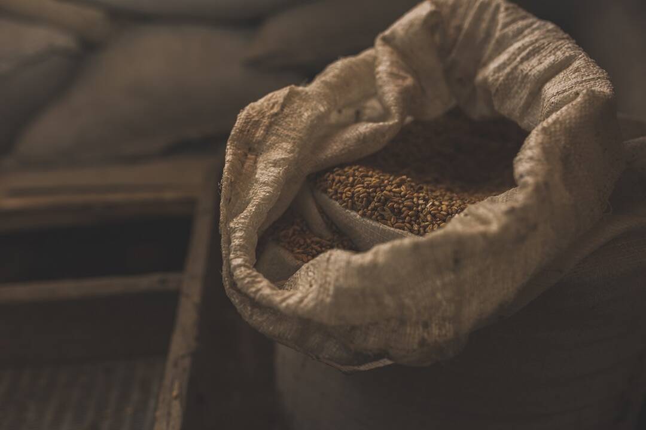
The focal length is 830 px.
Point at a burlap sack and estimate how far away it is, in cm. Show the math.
Location: (148, 96)
Endpoints: (16, 144), (299, 76)
Span in pixels = √((299 - 16)² + (144 - 76)²) = 291 px
Real span ≈ 60.0 cm
Distance from the camera = focal length × real span / span in pixels = 830 × 60.0 / 291 = 171.1 cm
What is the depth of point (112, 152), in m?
1.727
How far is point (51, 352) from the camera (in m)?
1.410
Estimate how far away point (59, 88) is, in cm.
176.0
